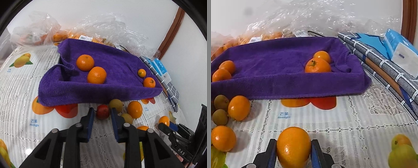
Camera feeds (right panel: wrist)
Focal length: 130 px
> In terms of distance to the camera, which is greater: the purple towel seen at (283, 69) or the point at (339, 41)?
The point at (339, 41)
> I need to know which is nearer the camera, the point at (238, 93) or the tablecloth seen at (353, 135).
The tablecloth seen at (353, 135)
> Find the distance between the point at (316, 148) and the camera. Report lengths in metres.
0.090 metres
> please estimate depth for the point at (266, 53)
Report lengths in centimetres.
33.3 centimetres
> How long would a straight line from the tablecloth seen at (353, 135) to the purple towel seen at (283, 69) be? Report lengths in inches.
7.3 inches
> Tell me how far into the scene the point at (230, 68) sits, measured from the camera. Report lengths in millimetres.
240 millimetres
